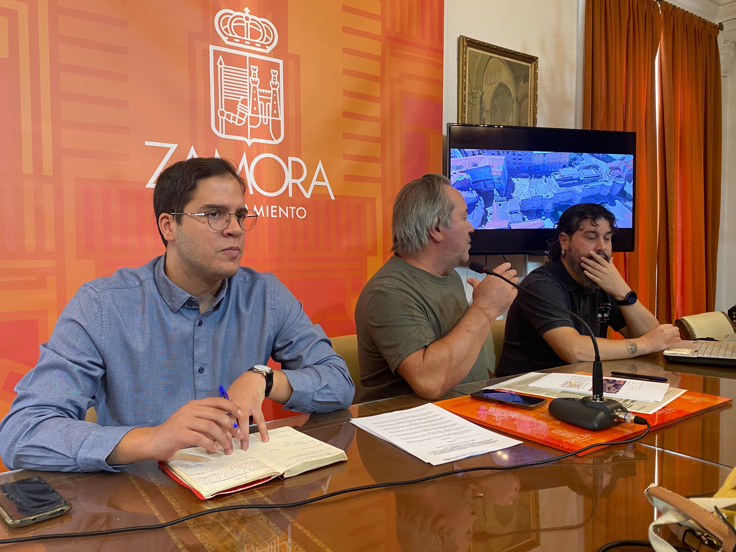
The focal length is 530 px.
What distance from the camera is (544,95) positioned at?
3.76m

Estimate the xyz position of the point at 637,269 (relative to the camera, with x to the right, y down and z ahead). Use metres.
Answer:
(2.10, -0.05, 4.10)

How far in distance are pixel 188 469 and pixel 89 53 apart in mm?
1829

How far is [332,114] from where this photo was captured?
8.76 ft

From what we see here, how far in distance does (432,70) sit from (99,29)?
1.73m

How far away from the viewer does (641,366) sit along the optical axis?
5.78 ft

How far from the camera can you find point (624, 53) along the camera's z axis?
3879 millimetres

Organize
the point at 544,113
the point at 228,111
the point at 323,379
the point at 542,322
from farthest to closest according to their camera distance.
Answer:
1. the point at 544,113
2. the point at 228,111
3. the point at 542,322
4. the point at 323,379

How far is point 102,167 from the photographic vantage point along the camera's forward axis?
6.81ft

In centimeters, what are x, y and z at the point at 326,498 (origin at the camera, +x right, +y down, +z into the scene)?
(-6, 33, 77)

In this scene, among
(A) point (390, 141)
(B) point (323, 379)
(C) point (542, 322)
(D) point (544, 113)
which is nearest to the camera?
(B) point (323, 379)

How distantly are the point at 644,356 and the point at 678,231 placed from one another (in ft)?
10.3

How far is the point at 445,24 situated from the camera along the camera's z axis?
3.17 meters

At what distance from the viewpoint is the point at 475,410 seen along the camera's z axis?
1.18m

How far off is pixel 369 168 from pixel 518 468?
214 cm

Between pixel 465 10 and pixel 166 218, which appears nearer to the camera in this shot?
pixel 166 218

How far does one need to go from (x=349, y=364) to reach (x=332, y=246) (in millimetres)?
921

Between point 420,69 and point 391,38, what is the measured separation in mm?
244

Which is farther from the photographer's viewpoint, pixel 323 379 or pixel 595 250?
pixel 595 250

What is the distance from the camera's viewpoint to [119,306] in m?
1.26

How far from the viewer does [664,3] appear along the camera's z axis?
4225 mm

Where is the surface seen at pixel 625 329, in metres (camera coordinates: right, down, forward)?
(1.20, 0.25, 2.45)

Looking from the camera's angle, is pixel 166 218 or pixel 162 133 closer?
pixel 166 218
